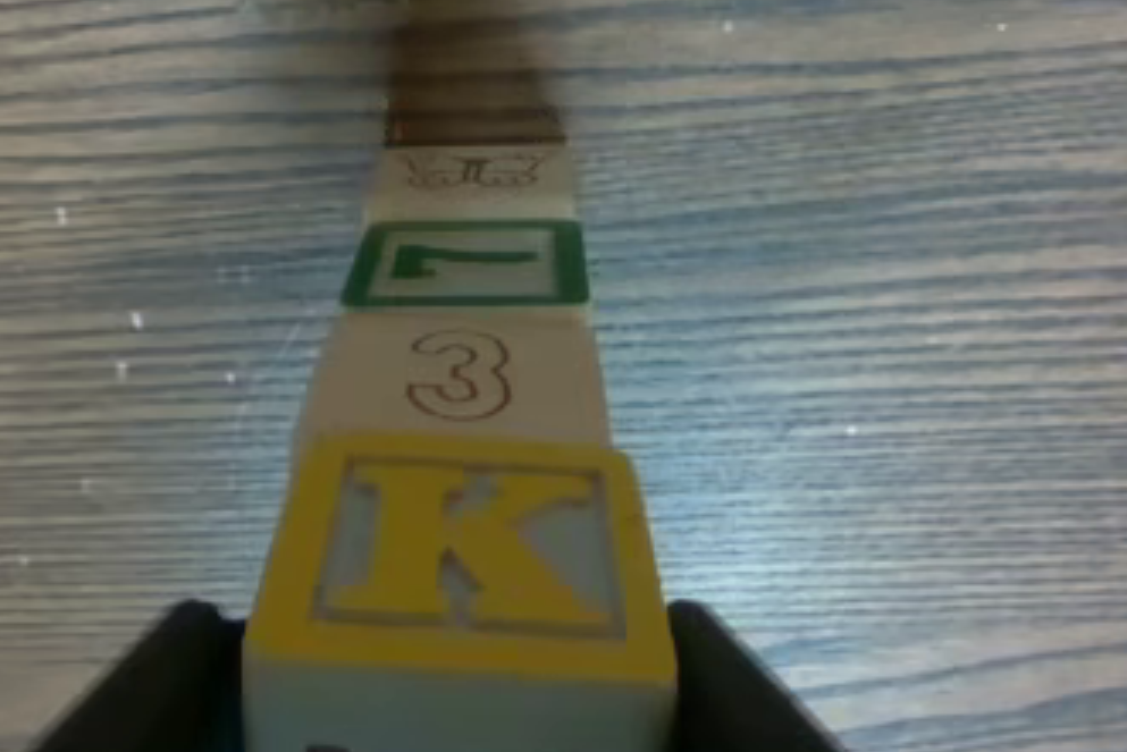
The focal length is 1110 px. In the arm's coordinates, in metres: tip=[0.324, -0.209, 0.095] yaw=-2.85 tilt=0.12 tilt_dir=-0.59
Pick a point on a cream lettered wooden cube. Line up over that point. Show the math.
Cream lettered wooden cube: pixel (457, 648)
Where the gripper would land: (401, 665)
Error right in the picture ~ 0.006 m
Error up in the picture ~ 0.015 m
Picture right, in the arm's axes = (cos(yaw), sin(yaw)) = (cos(-2.85), sin(-2.85)) = (-0.958, -0.287)
Picture up, in the arm's axes = (-sin(yaw), cos(yaw)) = (0.287, -0.958)
Move = error right * picture right + error up * picture up = 0.006 * (-0.958, -0.287) + 0.015 * (0.287, -0.958) = (-0.001, -0.016) m
New position = tip + move = (0.324, -0.209) + (-0.001, -0.016) = (0.323, -0.225) m
Length of the move = sqrt((-0.001)**2 + (-0.016)**2) = 0.016 m
Lined up before the move (within 0.02 m)? 0.016 < 0.02, so yes
